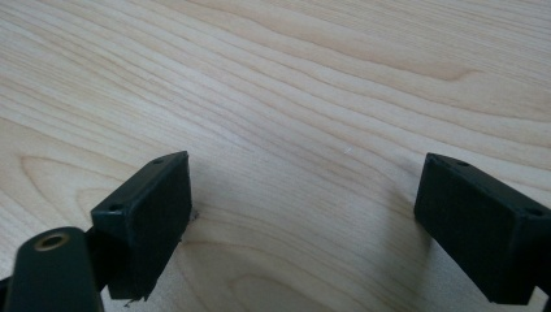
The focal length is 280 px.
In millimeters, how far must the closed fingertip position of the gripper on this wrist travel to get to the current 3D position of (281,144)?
15

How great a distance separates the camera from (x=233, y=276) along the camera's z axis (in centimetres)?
9.2

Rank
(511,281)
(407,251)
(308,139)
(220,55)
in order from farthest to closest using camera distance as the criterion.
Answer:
(220,55), (308,139), (407,251), (511,281)

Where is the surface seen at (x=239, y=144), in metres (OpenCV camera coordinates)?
(-0.014, -0.005, 0.114)

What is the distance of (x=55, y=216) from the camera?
3.98 inches

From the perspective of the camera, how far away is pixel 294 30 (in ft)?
0.48

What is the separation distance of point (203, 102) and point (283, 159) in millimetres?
45

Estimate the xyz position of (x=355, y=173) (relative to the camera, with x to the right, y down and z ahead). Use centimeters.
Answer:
(3.1, 0.6, 10.9)

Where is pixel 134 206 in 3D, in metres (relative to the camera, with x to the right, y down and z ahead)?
(-0.031, 0.011, 0.062)

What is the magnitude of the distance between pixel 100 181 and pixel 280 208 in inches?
2.72

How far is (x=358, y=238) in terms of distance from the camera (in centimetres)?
9.7

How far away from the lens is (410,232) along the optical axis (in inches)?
3.87

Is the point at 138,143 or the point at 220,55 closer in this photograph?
the point at 138,143

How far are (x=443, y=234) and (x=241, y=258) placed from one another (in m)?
0.06

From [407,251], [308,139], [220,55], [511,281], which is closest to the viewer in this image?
[511,281]

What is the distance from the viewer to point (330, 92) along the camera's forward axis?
0.415 ft

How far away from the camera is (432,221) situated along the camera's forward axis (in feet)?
0.27

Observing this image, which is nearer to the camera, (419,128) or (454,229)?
(454,229)

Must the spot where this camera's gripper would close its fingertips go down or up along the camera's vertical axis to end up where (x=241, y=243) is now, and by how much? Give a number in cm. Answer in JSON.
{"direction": "down", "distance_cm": 2.2}

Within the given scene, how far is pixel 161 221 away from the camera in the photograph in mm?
73

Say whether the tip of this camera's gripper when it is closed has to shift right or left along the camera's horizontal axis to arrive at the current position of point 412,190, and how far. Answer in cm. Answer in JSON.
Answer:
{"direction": "right", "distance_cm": 4.3}

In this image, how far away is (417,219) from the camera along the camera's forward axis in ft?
0.33

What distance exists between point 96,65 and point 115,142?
0.05m

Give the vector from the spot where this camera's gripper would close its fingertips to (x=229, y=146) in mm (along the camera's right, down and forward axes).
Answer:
(-27, -12, 2)

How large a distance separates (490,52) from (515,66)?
1.3 centimetres

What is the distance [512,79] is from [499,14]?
0.151 ft

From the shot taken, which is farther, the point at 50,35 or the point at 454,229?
the point at 50,35
